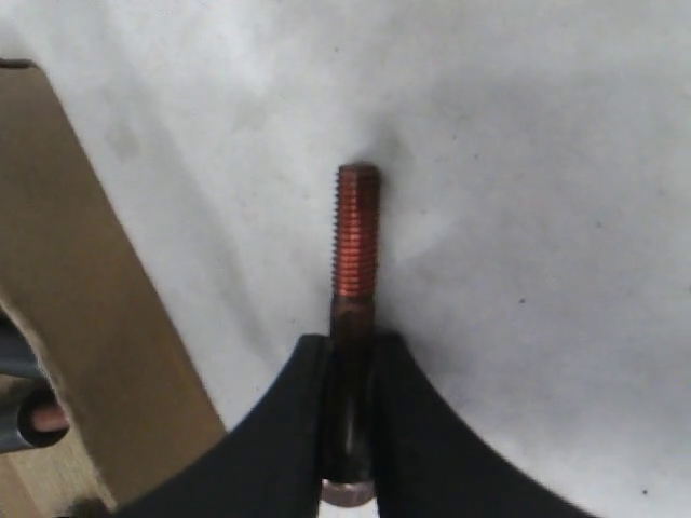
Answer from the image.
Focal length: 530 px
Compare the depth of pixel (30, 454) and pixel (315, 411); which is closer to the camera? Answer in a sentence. That would be pixel (315, 411).
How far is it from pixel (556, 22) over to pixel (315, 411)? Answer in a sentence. It's about 7.4 centimetres.
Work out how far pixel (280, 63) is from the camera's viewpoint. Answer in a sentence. The camera is 10.6 centimetres from pixel (280, 63).
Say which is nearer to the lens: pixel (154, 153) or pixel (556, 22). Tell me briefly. Should be pixel (556, 22).
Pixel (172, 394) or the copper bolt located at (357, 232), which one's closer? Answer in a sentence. It's the copper bolt located at (357, 232).
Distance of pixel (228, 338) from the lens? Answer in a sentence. That's 13.3 centimetres.
